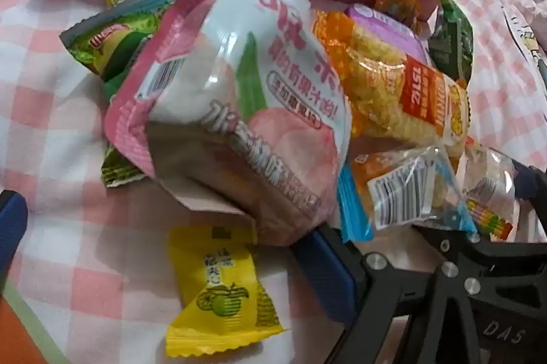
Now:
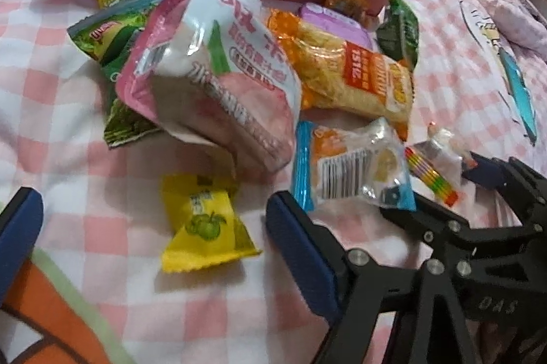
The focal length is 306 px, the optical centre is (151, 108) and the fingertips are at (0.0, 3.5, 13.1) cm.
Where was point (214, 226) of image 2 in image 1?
[233, 301]
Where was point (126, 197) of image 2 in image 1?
[125, 251]
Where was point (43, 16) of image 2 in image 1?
[40, 16]
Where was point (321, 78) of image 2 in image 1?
[375, 101]
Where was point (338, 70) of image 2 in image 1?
[396, 93]
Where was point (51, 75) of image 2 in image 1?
[45, 93]
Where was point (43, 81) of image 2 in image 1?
[35, 100]
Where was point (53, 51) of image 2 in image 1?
[49, 61]
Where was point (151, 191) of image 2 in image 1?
[156, 246]
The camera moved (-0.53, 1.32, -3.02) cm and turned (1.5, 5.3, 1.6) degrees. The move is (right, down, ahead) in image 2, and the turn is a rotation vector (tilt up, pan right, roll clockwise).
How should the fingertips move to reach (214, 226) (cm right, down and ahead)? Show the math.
Match in image 1: (233, 301)
Lens distortion: too large to triangulate
Estimated depth ≈ 9.8 cm
Right of the camera ≈ 2.2 cm
Down from the camera ≈ 4.1 cm
Offset = (right, down, depth) - fingertips = (2.2, 4.1, 9.8) - (0.0, 3.5, 13.1) = (2.2, 0.6, -3.3) cm
If I closed now, would that point be between the fingertips? maybe
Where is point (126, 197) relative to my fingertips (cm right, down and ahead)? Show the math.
Match in image 1: (125, 251)
Lens distortion: too large to triangulate
Estimated depth ≈ 11.8 cm
Right of the camera ≈ -1.0 cm
Down from the camera ≈ 3.6 cm
Offset = (right, down, depth) - fingertips = (-1.0, 3.6, 11.8) - (0.0, 3.5, 13.1) = (-1.0, 0.1, -1.3) cm
If I closed now, would that point be between the fingertips? yes
